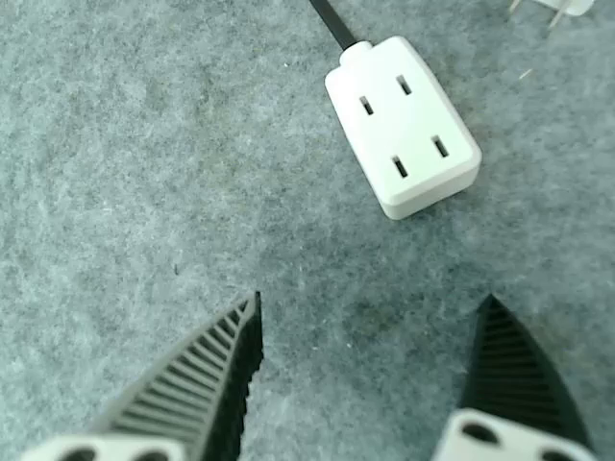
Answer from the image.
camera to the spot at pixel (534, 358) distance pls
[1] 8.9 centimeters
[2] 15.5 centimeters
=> [1] 8.9 centimeters
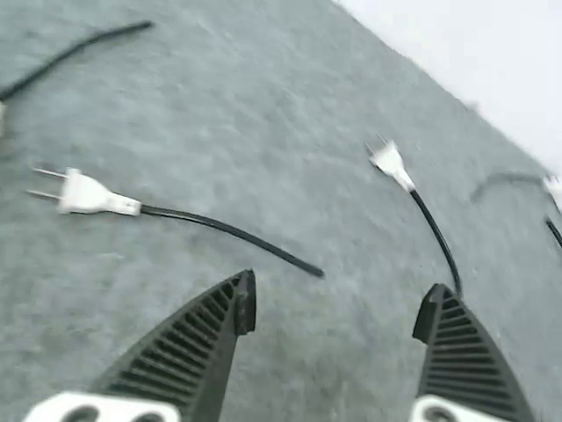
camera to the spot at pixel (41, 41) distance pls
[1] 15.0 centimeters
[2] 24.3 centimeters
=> [2] 24.3 centimeters
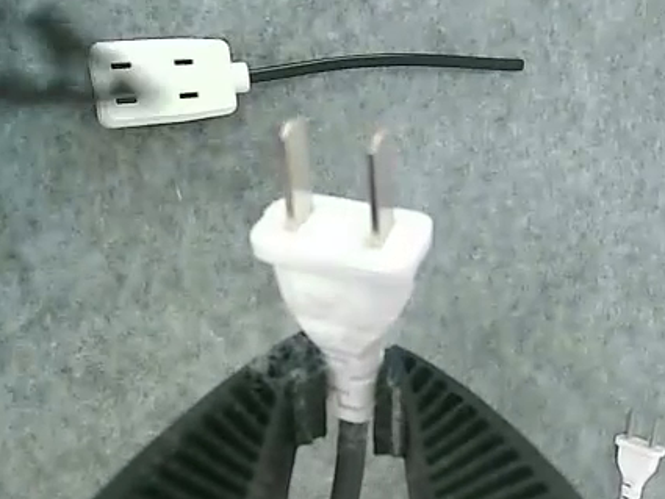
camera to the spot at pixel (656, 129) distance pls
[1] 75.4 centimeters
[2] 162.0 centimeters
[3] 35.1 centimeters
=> [3] 35.1 centimeters
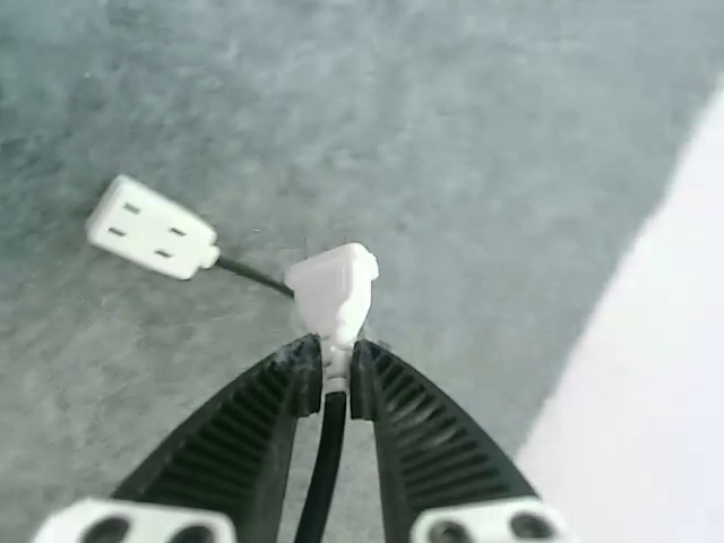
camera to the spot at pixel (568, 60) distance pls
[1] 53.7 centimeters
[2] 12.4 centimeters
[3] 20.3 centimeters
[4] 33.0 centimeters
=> [4] 33.0 centimeters
